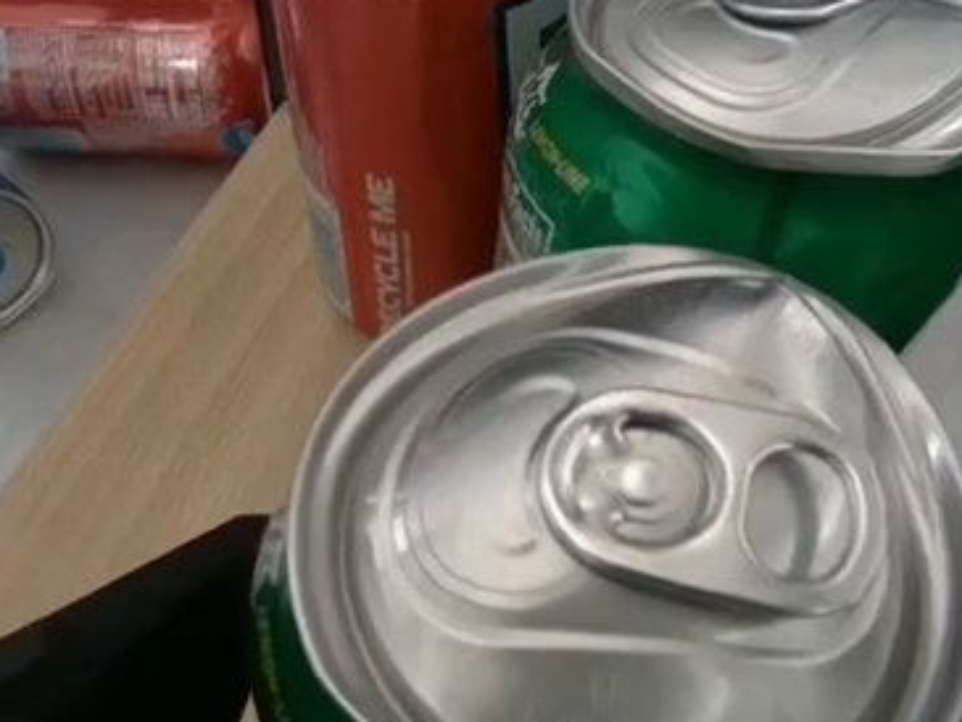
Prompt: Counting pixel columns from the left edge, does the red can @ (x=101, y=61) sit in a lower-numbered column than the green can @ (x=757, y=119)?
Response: yes

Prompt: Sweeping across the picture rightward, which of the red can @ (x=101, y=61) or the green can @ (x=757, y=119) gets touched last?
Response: the green can

